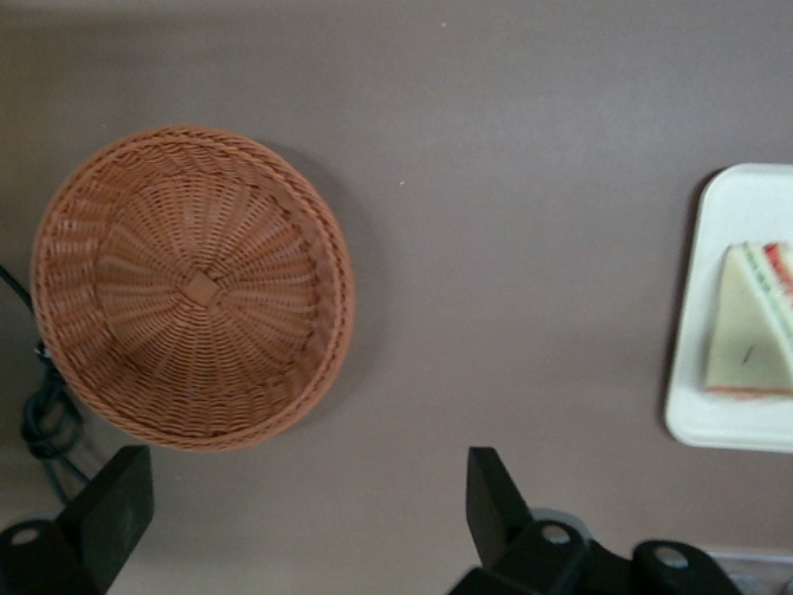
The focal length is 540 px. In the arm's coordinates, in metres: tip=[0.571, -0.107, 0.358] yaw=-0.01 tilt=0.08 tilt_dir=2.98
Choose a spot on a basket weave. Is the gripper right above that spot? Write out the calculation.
Basket weave: pixel (194, 280)
Going straight down, the gripper lands at: (367, 281)
Gap right in the picture: about -0.164 m
Gap up in the picture: about 0.003 m
Picture right, in the arm's axes = (cos(yaw), sin(yaw)) = (cos(-0.01), sin(-0.01)) = (1.000, -0.010)
Picture up, in the arm's axes = (-sin(yaw), cos(yaw)) = (0.010, 1.000)
Move = gap right * picture right + gap up * picture up = -0.164 * (1.000, -0.010) + 0.003 * (0.010, 1.000) = (-0.164, 0.005) m
New position = tip + move = (0.571, -0.107) + (-0.164, 0.005) = (0.407, -0.102) m
Length of the move = sqrt((-0.164)^2 + 0.005^2) = 0.164 m
Lined up (within 0.02 m)? 0.164 >= 0.02, so no
